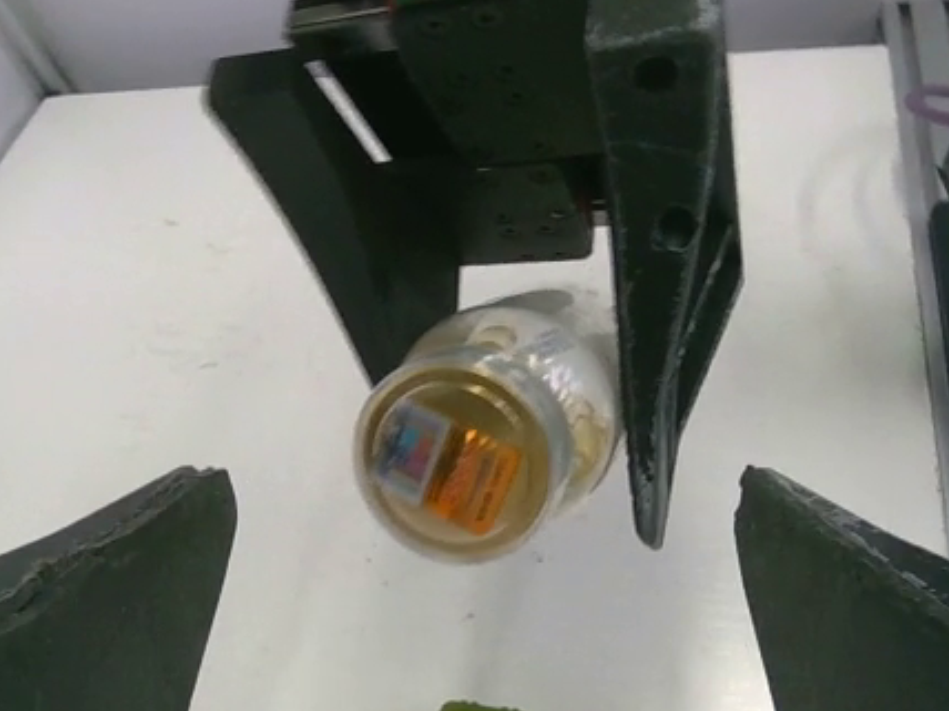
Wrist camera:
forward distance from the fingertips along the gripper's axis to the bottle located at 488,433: 1.2 centimeters.
